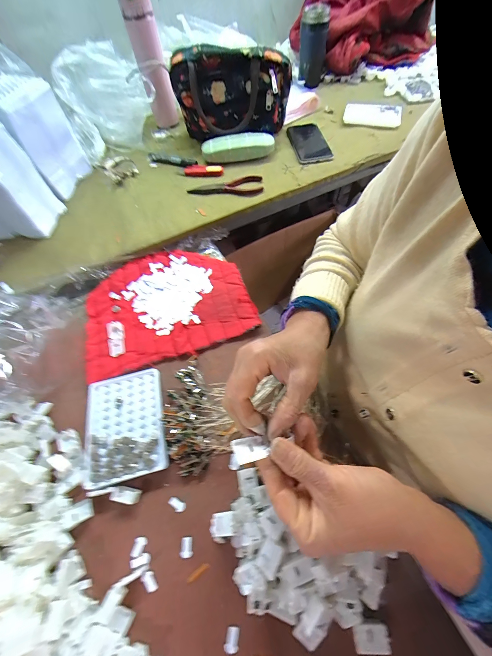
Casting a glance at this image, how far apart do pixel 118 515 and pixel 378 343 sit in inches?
13.76

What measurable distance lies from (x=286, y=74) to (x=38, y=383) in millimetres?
747

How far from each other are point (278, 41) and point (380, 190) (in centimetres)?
106.9

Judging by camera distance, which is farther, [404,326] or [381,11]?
[381,11]

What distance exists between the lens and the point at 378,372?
0.889 ft

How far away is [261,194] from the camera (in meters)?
0.511

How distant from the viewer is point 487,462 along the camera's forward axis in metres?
0.192

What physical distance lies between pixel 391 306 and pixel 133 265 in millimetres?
419

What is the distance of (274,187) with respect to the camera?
0.521 metres

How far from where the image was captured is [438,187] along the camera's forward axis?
8.30 inches

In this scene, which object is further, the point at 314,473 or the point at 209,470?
the point at 209,470

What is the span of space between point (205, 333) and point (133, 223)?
0.275 m

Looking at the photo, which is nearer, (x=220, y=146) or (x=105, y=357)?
(x=105, y=357)

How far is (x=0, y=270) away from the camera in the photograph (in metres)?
0.462

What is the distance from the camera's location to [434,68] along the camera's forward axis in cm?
77.5

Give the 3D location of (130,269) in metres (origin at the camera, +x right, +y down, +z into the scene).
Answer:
(-0.208, -0.104, 0.465)

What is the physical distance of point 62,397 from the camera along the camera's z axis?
1.233 feet

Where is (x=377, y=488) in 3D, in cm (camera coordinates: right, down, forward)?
(9.8, 12.0, 19.4)

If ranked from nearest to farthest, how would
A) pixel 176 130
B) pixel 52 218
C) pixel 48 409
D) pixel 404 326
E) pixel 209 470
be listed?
pixel 404 326
pixel 209 470
pixel 48 409
pixel 52 218
pixel 176 130

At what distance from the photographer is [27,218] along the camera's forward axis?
1.535 feet

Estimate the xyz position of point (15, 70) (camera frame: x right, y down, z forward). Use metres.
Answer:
(-0.460, -0.514, 0.515)

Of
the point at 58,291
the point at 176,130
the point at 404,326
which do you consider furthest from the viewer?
the point at 176,130

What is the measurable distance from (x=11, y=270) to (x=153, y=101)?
0.545 metres
